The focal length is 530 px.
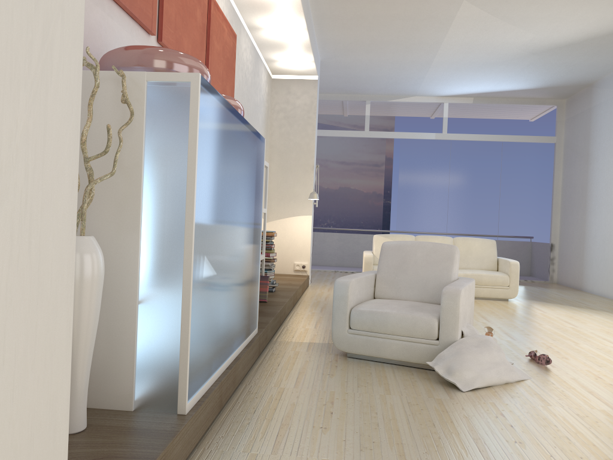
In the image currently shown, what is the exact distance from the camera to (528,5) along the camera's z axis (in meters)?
6.12

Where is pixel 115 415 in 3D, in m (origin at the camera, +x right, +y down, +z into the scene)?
(-0.77, 0.75, 2.14)

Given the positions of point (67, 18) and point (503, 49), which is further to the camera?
point (503, 49)

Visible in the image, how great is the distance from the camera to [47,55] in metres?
1.04

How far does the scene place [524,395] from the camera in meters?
3.16

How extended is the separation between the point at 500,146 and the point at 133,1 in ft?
29.2

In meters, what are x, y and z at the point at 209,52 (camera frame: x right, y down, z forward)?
(-0.84, -1.53, 4.57)

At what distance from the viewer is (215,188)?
2490mm

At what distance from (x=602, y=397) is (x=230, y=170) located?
2.58 m

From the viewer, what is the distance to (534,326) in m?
5.53

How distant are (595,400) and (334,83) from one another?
780 centimetres

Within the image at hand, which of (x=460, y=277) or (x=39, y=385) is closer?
(x=39, y=385)

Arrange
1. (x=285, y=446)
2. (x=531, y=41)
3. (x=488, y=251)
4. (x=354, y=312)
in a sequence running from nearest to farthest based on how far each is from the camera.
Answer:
(x=285, y=446)
(x=354, y=312)
(x=531, y=41)
(x=488, y=251)

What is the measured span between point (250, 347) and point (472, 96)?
8517mm

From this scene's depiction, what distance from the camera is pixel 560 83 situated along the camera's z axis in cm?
923

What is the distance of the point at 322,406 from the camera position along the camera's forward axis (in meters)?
2.81

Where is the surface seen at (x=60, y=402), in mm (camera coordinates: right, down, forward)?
(-532, 373, 1149)

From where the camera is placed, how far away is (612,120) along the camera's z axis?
839cm

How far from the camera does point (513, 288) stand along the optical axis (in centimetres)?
739

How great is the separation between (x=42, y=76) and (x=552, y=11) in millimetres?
6642

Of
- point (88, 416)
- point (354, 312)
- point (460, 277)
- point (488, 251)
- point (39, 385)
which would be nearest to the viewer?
point (39, 385)

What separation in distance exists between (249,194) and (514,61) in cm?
645
